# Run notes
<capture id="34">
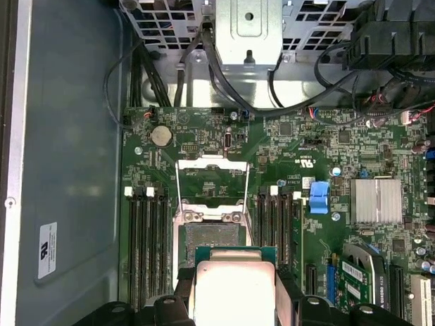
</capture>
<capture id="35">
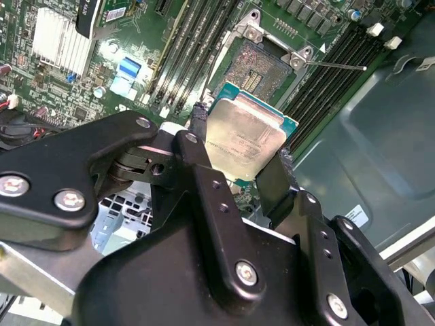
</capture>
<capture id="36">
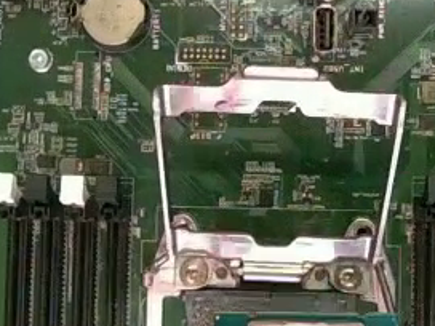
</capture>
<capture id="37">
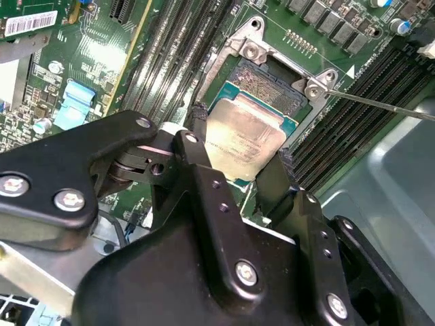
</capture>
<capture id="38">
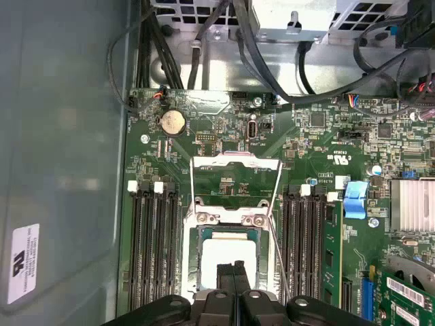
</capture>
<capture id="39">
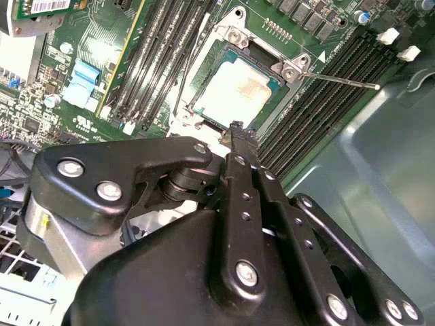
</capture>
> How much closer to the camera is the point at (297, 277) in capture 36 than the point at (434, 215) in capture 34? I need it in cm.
7.4 cm
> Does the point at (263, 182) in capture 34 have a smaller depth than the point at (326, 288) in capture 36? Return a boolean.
false
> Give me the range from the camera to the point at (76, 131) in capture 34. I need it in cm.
19.2 cm
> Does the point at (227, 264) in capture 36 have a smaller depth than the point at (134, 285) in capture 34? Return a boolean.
true
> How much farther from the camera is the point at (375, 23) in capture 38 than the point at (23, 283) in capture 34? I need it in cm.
8.2 cm
